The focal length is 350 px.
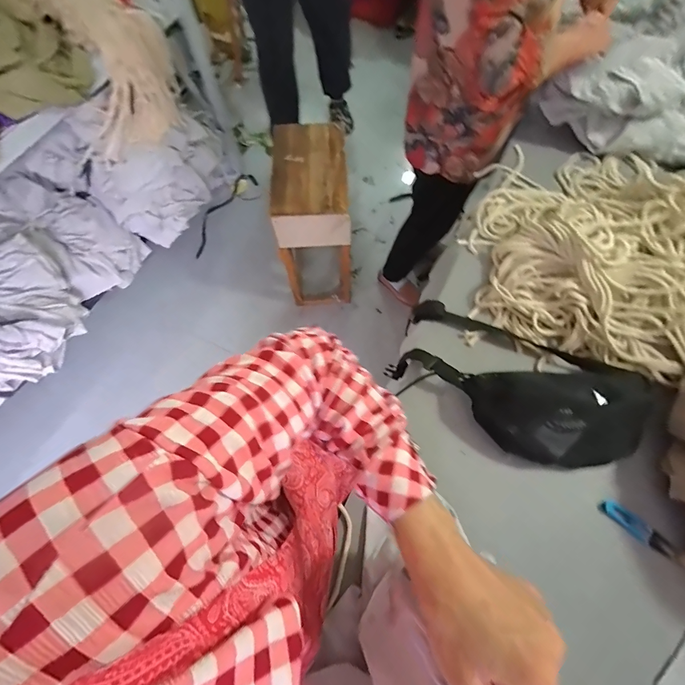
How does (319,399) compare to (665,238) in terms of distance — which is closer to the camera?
(319,399)

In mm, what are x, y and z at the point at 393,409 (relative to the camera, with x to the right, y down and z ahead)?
(40, 52, 274)

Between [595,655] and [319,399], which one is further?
[595,655]

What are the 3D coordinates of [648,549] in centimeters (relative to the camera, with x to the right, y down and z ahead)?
(42.8, 29.0, 48.8)

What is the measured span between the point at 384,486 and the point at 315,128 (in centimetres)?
123.0

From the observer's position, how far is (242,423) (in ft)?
0.65

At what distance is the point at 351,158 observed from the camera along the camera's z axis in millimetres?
2119

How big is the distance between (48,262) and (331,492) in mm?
1225

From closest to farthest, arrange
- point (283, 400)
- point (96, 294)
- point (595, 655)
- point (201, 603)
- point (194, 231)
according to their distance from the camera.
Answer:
point (201, 603) → point (283, 400) → point (595, 655) → point (96, 294) → point (194, 231)

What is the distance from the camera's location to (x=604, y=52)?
630mm

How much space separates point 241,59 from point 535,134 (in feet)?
6.14

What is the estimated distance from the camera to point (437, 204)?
110.3 cm

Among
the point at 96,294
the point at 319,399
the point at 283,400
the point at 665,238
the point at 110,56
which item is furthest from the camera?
the point at 96,294

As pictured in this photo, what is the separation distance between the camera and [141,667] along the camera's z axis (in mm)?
137

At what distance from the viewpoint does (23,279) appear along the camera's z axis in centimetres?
110.3

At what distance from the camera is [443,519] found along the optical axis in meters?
0.23

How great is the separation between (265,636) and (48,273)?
1.37 meters

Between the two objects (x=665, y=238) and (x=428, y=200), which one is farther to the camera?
(x=428, y=200)

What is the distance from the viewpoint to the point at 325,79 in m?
1.69

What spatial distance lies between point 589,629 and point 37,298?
1.56m

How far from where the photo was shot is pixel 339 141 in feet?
3.60

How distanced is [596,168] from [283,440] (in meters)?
0.88

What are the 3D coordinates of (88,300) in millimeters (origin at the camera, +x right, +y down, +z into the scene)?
(-926, -153, 1273)
